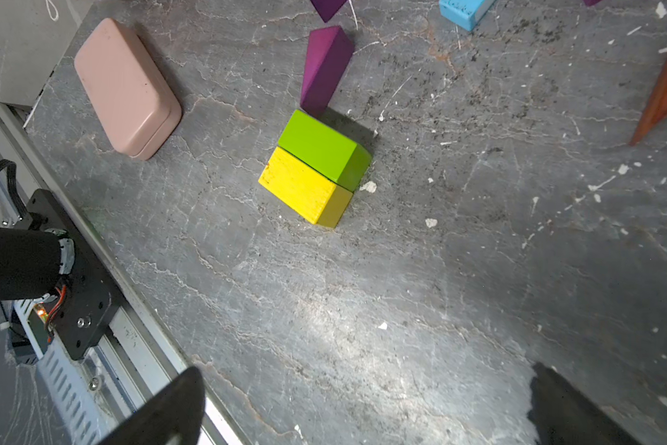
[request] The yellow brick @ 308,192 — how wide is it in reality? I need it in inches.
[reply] 1.1 in.
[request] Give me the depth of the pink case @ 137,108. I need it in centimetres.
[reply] 31.1 cm.
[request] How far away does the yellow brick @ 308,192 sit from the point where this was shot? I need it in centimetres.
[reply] 22.7 cm.
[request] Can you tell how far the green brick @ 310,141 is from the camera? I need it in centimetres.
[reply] 23.4 cm.
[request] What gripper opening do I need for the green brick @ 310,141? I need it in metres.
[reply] 0.029 m.
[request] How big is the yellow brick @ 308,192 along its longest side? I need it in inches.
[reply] 2.5 in.
